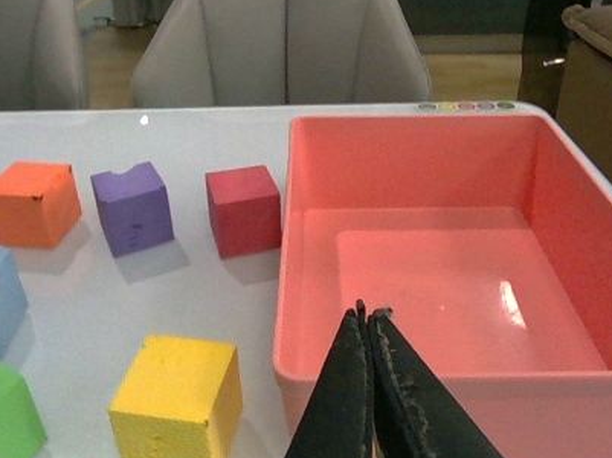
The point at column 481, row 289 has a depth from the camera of 20.8 in.
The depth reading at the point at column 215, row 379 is 14.6 in.
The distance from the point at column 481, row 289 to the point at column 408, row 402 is 18.6 in.
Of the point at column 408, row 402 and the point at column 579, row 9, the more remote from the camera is the point at column 579, row 9.
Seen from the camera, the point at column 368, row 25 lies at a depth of 38.7 in.
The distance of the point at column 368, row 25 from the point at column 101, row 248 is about 24.1 in.
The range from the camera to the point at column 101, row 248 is 23.1 in.
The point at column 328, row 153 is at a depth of 23.7 in.
